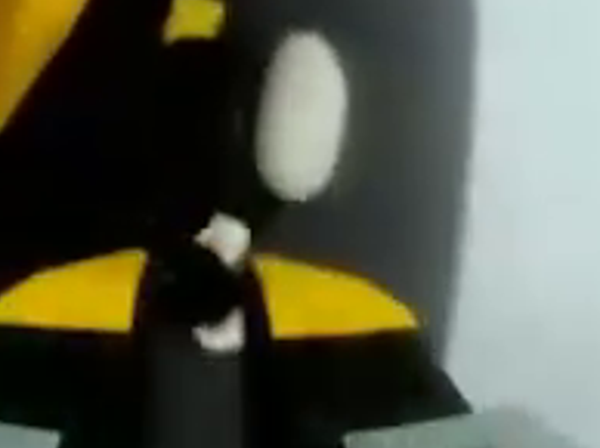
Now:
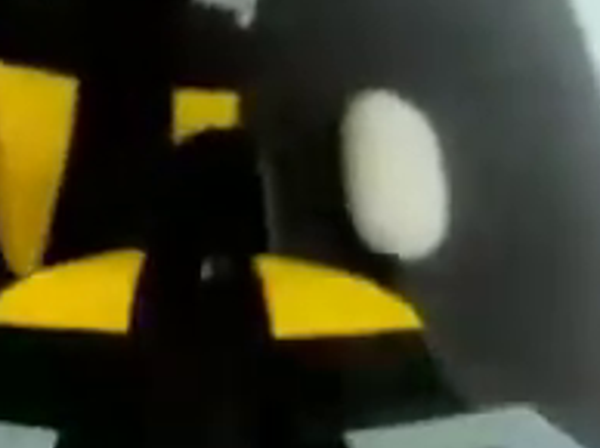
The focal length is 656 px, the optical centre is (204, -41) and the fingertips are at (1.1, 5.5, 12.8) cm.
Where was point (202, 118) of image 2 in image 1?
[193, 24]
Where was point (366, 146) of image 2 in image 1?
[294, 88]
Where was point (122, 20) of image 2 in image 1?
out of view
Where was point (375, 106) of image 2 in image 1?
[304, 49]
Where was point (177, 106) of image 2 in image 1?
[176, 5]
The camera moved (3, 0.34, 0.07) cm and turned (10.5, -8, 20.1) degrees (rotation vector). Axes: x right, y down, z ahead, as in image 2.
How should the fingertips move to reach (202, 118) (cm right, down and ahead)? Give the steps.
Match in image 1: (193, 24)
Lens distortion: small
Corrected for the turn = (193, 24) rotated by (-10.5, 8, -20.1) degrees = (330, 131)
Disparity in x = 330 - 202 = 128 px
Pixels from centre = 330 - 204 = 126 px
Depth = (focal length * move right - pixels from centre * move ahead) / disparity = (656 * 3 - 126 * 0.07) / 128 = (1968 - 8.82) / 128 = 1959.18 / 128 = 15.3 cm
Right of the camera = (x - centre x) * depth / focal length = (202 - 204) * 15.3 / 656 = 0.0 cm
Down from the camera = (y - centre y) * depth / focal length = (118 - (-41)) * 15.3 / 656 = 3.7 cm
From the fingertips = (right, down, depth) - fingertips = (0.0, 3.7, 15.3) - (1.1, 5.5, 12.8) = (-1.1, -1.8, 2.5) cm
Would the fingertips close on that exact spot? no
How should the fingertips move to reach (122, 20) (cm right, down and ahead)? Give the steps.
Match in image 1: out of view, so can't triangulate
Depth by eye: about 14.9 cm
Right of the camera = (x - centre x) * depth / focal length = (122 - 204) * 14.9 / 656 = -1.9 cm
Down from the camera = (y - centre y) * depth / focal length = (20 - (-41)) * 14.9 / 656 = 1.4 cm
From the fingertips = (right, down, depth) - fingertips = (-1.9, 1.4, 14.9) - (1.1, 5.5, 12.8) = (-3.0, -4.1, 2.1) cm
Would the fingertips close on that exact spot? no
